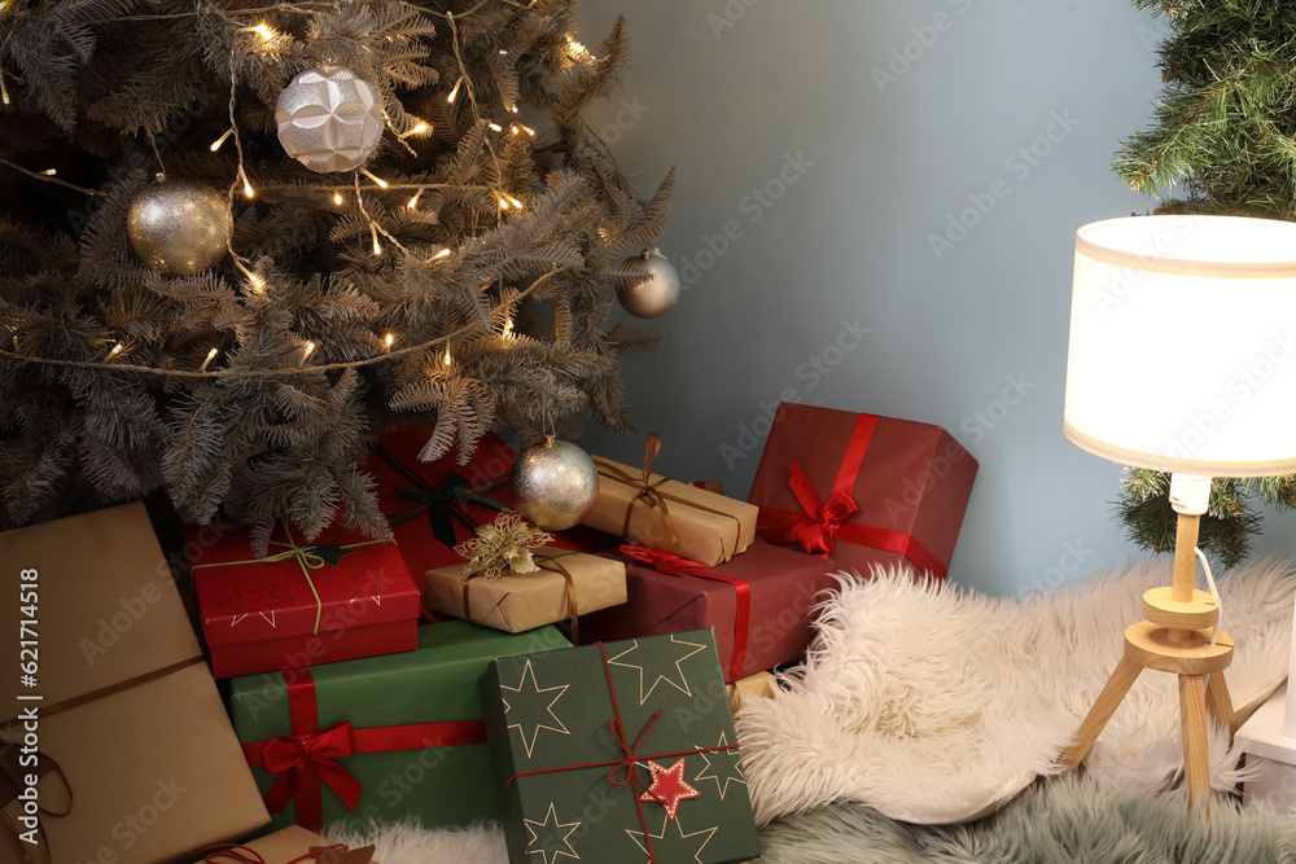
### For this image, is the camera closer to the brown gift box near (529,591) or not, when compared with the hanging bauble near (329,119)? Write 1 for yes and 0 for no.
0

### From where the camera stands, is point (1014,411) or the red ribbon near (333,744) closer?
The red ribbon near (333,744)

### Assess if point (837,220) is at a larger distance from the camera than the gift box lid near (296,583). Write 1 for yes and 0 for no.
1

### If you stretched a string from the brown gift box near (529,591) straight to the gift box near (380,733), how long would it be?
16 cm

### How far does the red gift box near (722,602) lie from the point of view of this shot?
136 cm

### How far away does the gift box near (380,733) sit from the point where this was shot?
124 cm

